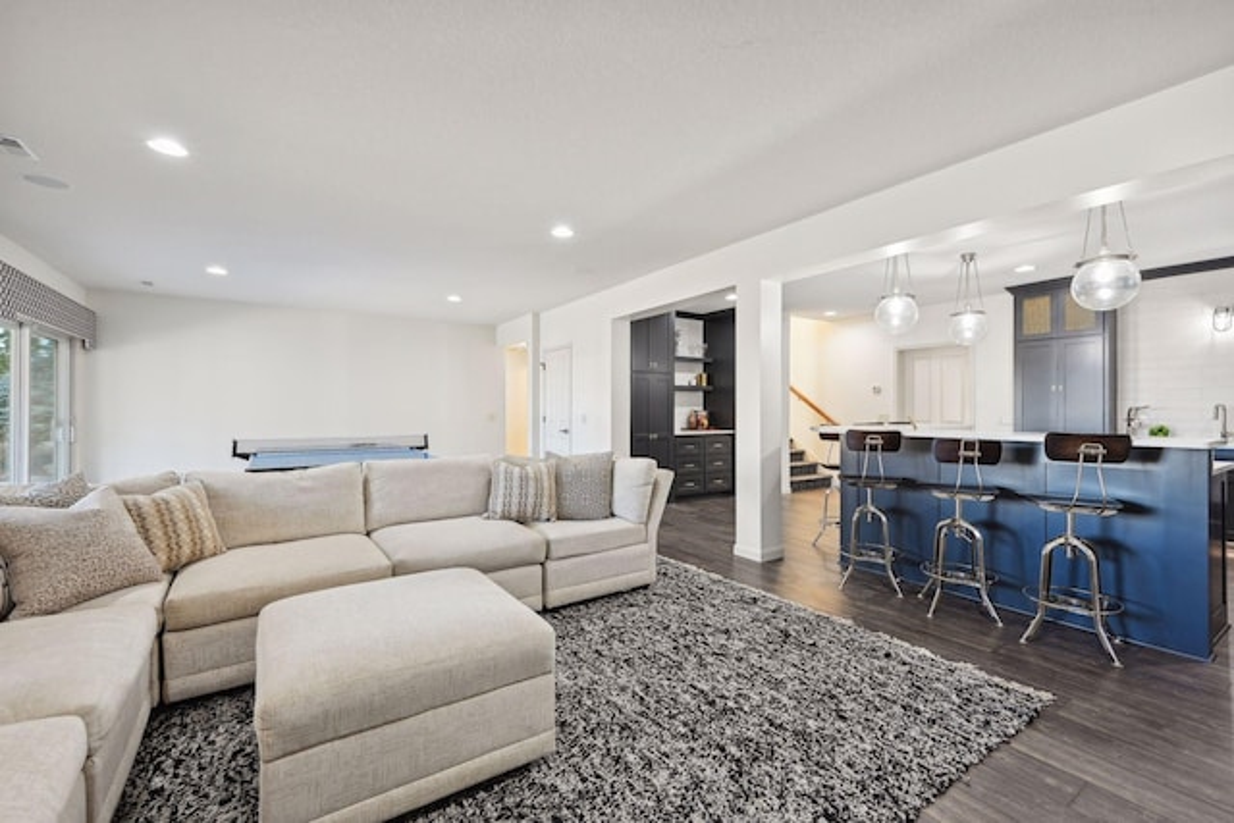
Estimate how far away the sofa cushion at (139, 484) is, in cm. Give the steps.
Opposite edges: (114, 490), (180, 477)
Real size ≈ 32.5 cm
Size in the image = √((180 − 114)² + (490 − 477)²) = 67 px
Focal length ≈ 530 px
Depth = focal length × real size ÷ size in the image = 530 × 32.5 ÷ 67 = 257.1 cm
